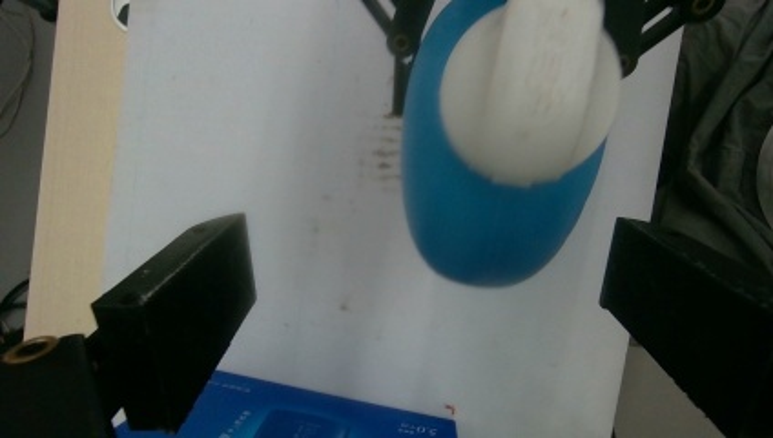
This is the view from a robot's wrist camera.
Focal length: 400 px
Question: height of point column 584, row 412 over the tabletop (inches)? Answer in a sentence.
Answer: Relative to the tabletop, the height of point column 584, row 412 is 0.0 in.

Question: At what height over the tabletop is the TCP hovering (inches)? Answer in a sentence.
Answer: The fingertips are 9.7 in off the tabletop.

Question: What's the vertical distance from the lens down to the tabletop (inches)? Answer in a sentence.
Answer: The lens's height over the tabletop is 14.2 in.

